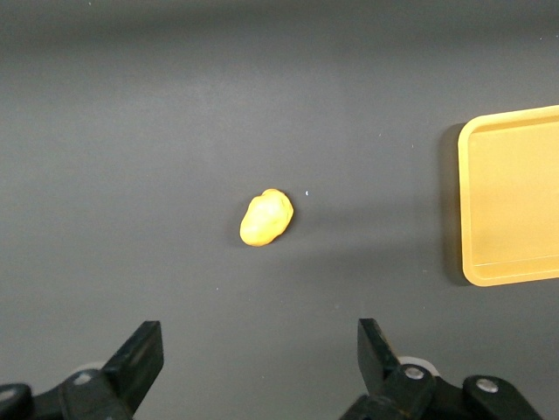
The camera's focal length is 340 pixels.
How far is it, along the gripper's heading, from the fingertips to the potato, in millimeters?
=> 334 mm.
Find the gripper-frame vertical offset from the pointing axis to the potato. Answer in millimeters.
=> 25 mm up.
